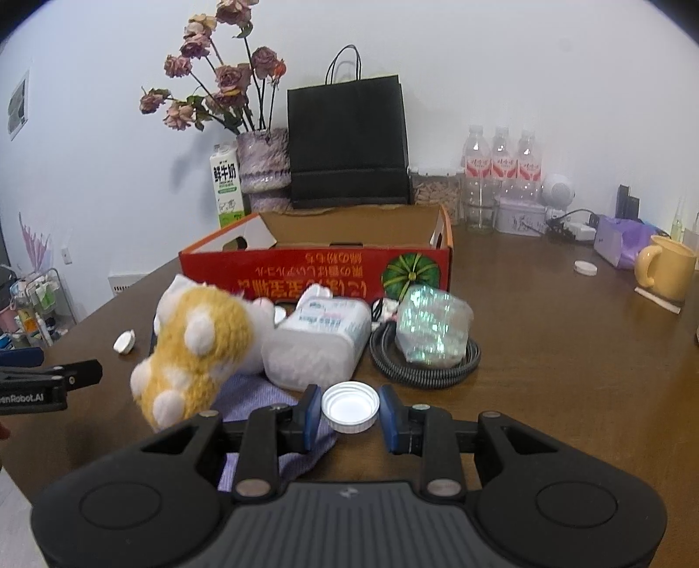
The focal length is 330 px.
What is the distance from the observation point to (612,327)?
0.28m

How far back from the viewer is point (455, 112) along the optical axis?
0.61 metres

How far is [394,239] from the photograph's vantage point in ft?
1.75

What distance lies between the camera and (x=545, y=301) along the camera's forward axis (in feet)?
1.12

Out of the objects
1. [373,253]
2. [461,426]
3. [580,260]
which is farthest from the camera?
[580,260]

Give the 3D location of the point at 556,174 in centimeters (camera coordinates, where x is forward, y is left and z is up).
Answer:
(58.9, -47.7, 32.8)

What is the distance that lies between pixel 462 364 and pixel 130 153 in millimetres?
1208

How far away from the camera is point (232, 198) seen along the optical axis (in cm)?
74.6

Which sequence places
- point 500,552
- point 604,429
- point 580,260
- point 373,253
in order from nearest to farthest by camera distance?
point 500,552 < point 604,429 < point 373,253 < point 580,260

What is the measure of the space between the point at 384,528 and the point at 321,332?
0.624 feet

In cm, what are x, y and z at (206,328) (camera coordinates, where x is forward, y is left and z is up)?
(17.4, 8.2, -0.7)

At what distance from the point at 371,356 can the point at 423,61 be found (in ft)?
2.32

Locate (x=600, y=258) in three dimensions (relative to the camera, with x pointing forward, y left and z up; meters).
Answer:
(0.460, -0.459, 0.105)

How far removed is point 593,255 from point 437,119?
45.2cm

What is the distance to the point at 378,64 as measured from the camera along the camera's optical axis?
0.59 metres

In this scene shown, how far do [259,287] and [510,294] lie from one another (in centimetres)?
29.8

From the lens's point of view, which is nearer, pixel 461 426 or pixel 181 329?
pixel 461 426

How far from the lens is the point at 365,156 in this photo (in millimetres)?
618

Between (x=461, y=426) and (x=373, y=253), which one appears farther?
(x=373, y=253)

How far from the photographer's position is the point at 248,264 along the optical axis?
1.107 feet

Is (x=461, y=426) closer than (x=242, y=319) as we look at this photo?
Yes

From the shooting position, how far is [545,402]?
20.8cm

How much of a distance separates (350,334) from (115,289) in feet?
4.58
